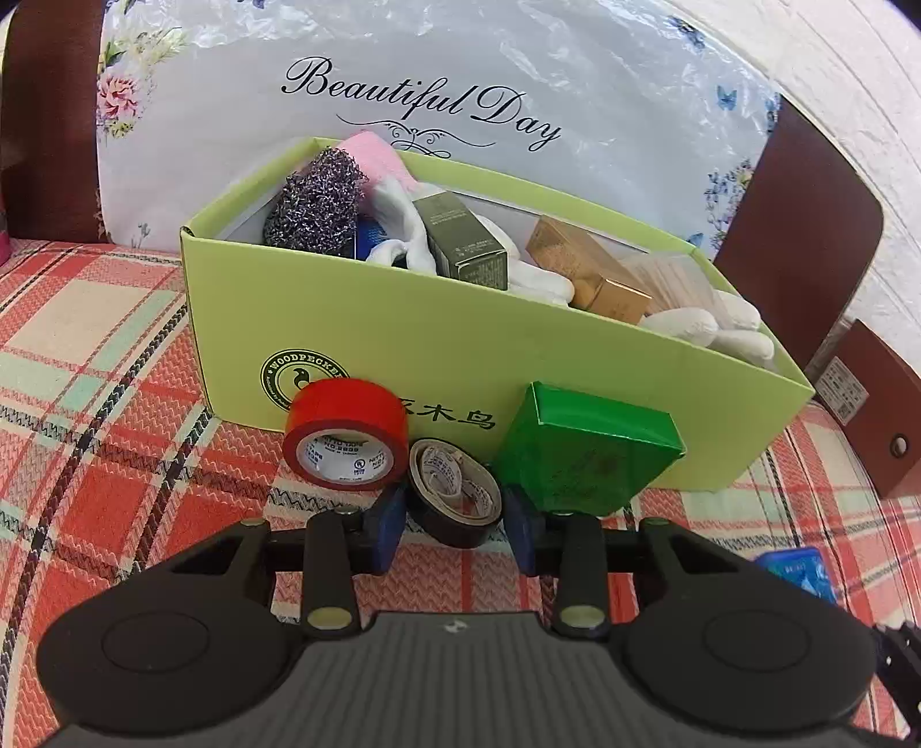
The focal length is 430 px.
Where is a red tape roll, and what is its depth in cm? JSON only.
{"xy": [334, 447], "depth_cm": 15.9}
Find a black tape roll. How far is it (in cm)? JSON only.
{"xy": [452, 528], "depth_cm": 14.2}
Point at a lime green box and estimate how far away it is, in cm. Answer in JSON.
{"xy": [280, 320], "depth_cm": 12.9}
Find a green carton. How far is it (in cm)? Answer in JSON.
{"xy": [577, 450], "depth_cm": 14.3}
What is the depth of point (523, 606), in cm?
14.3
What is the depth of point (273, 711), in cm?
3.8
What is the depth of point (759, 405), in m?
0.157
